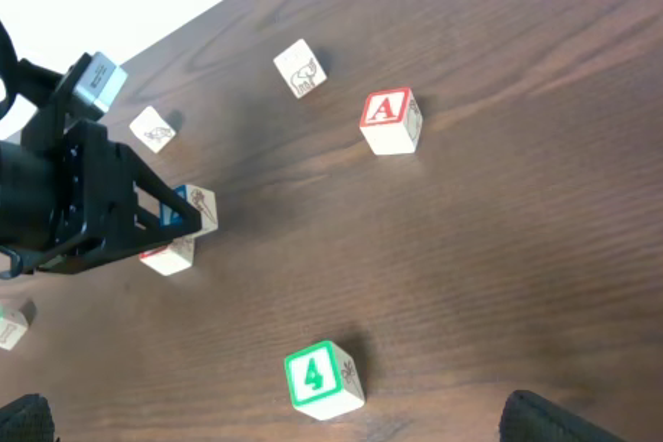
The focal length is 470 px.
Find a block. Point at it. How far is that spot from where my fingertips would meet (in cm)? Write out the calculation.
Where the fingertips would meet: at (269, 430), depth: about 9.5 cm
Block: at (327, 395), depth: about 23.6 cm
Forward = object depth - fingertip depth = 23.6 - 9.5 = 14.1 cm
Right of the fingertips: about 2.9 cm
Down from the fingertips: about 3.4 cm
Straight-line distance = sqrt(forward^2 + right^2 + down^2) = sqrt(14.1^2 + 2.9^2 + 3.4^2) = 14.8 cm
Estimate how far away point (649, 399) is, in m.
0.19
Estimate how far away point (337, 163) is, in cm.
34.8
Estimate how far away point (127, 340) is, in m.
0.38
